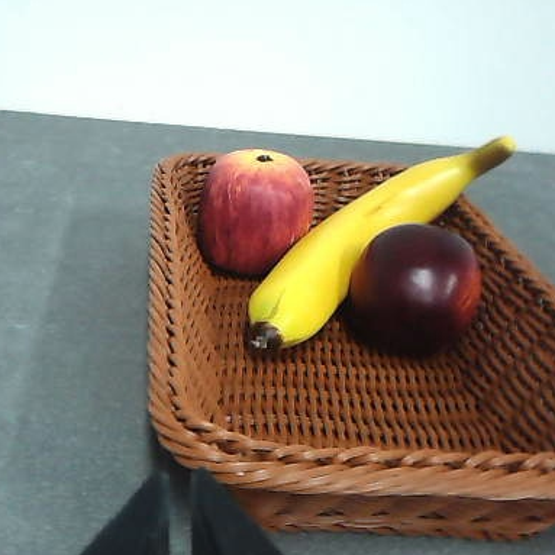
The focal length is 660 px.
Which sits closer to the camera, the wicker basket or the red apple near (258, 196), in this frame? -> The wicker basket.
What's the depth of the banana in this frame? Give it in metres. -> 0.331 meters.
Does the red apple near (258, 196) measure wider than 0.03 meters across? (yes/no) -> Yes.
